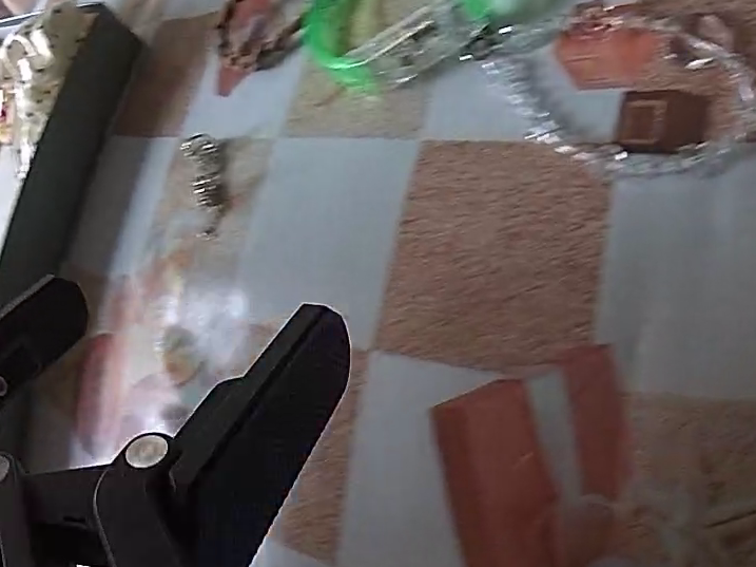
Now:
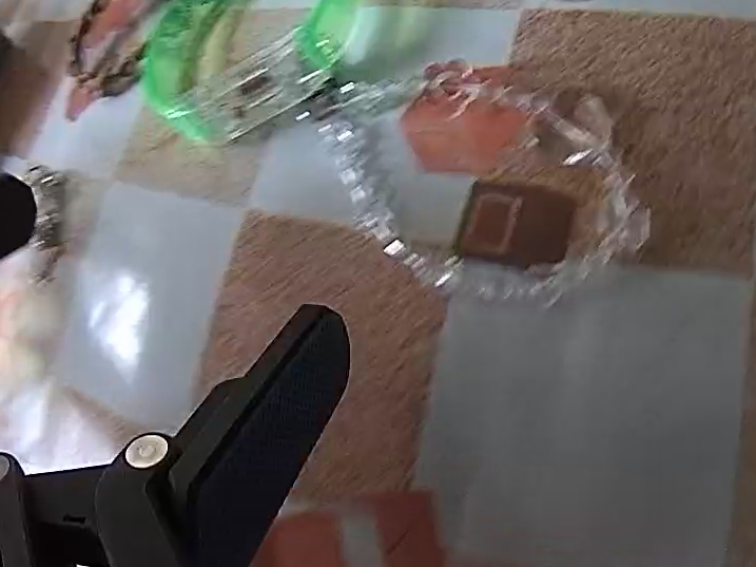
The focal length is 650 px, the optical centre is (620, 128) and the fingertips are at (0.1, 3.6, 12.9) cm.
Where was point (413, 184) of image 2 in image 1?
[571, 99]
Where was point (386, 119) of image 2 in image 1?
[541, 52]
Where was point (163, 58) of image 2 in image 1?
[323, 27]
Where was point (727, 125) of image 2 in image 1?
out of view
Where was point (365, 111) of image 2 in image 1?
[521, 48]
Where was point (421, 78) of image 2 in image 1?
[570, 15]
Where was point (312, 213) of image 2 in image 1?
[483, 135]
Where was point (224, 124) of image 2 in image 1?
[392, 71]
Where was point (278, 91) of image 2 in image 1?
[443, 38]
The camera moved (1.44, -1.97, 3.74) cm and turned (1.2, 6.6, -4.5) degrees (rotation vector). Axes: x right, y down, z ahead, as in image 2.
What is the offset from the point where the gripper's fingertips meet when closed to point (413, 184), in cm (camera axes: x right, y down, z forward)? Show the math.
Match in image 1: (571, 99)
Lens distortion: too large to triangulate
Depth by eye ≈ 15.1 cm
Right of the camera ≈ -5.0 cm
Down from the camera ≈ 1.3 cm
From the fingertips = (right, down, depth) − fingertips = (-5.0, 1.3, 15.1) − (0.1, 3.6, 12.9) = (-5.1, -2.3, 2.2) cm
Would the fingertips close on that exact spot? no
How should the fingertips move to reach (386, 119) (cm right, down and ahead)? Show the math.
Match in image 1: (541, 52)
Lens distortion: too large to triangulate
Depth by eye ≈ 16.0 cm
Right of the camera ≈ -6.0 cm
Down from the camera ≈ -0.2 cm
From the fingertips = (right, down, depth) − fingertips = (-6.0, -0.2, 16.0) − (0.1, 3.6, 12.9) = (-6.1, -3.8, 3.1) cm
Would the fingertips close on that exact spot? no
